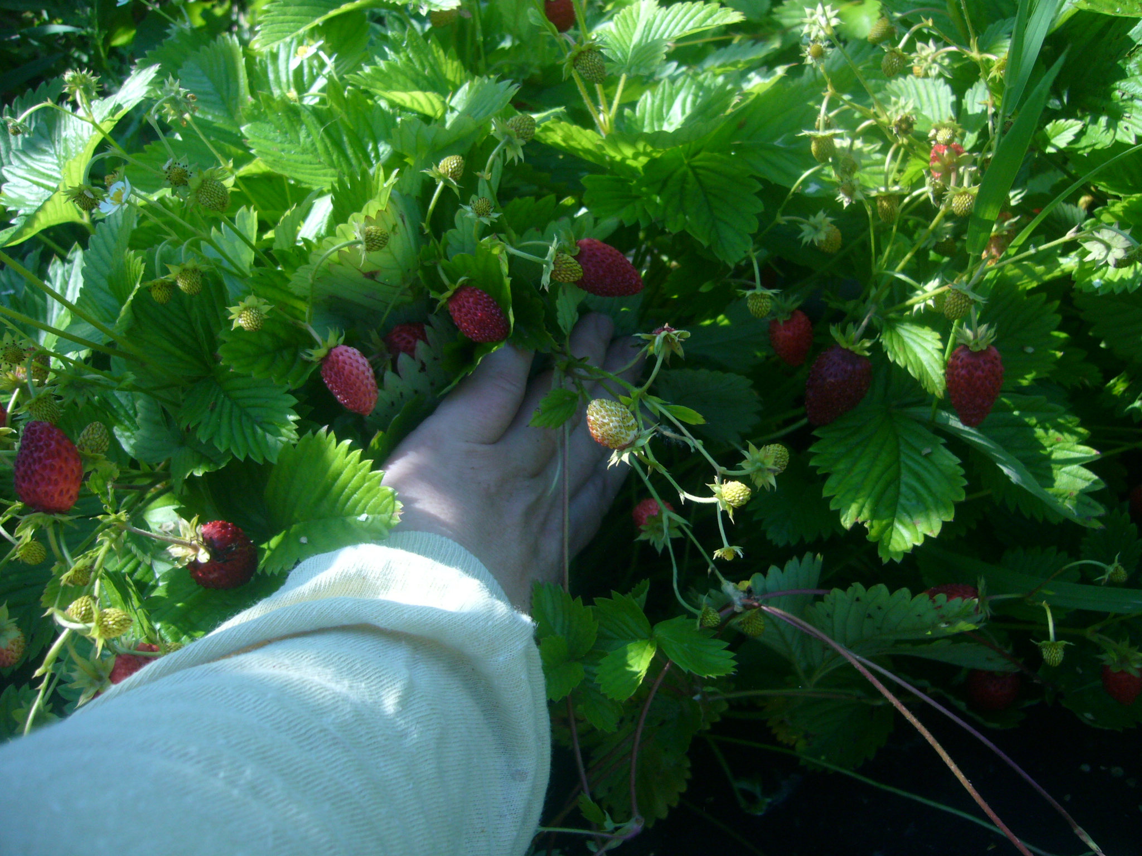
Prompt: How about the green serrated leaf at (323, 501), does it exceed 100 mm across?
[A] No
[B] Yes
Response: A

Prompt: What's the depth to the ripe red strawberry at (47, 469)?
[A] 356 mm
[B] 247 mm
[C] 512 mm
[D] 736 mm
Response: A

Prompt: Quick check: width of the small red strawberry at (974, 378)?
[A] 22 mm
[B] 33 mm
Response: A

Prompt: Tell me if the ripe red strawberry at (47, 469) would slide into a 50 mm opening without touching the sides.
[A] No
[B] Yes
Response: B

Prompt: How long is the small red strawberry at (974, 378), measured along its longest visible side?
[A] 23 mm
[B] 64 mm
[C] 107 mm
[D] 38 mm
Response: D

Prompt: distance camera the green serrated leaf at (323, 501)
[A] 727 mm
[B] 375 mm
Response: B

